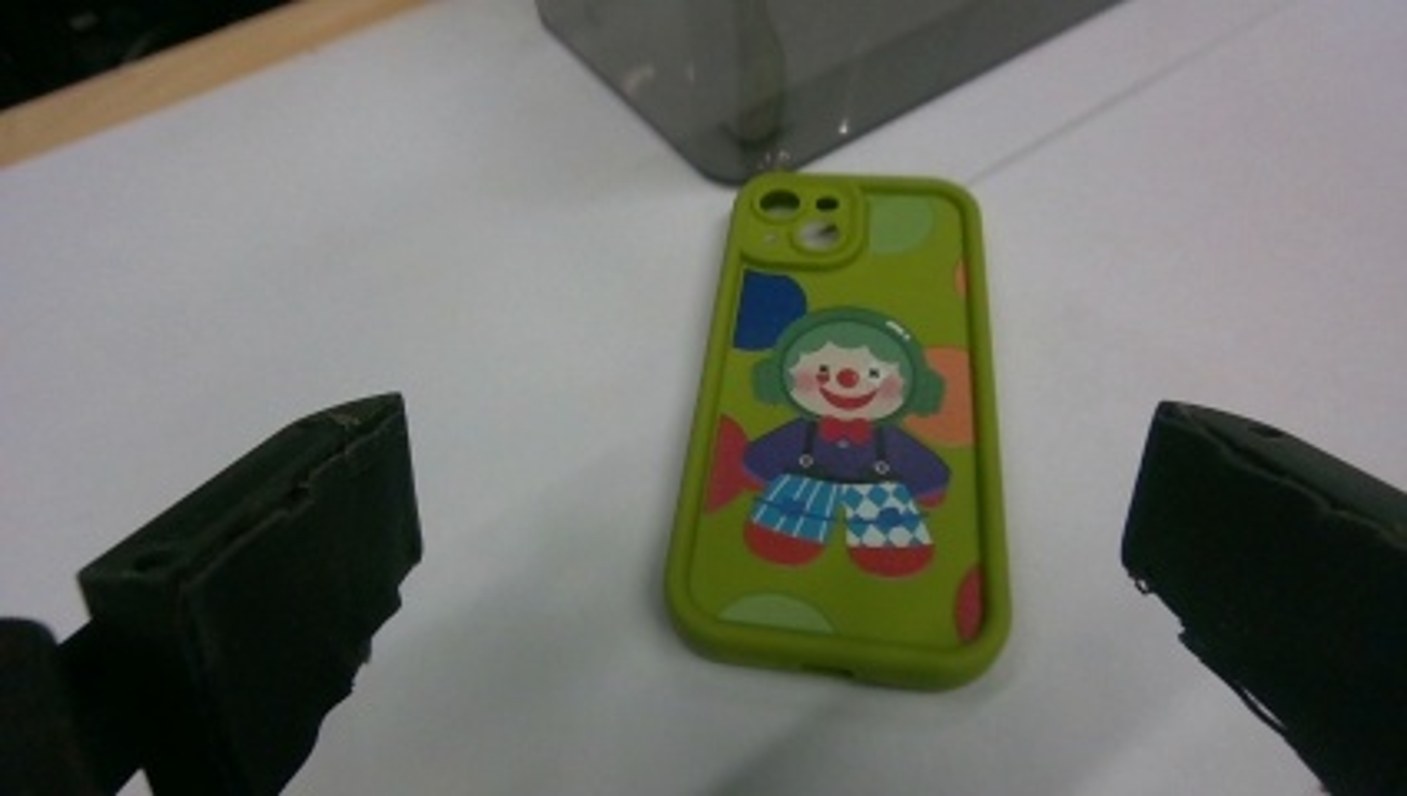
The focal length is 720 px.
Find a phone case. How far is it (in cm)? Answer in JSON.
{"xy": [837, 545], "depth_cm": 16.4}
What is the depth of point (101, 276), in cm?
25.3
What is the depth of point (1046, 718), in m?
0.152
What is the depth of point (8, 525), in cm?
20.1
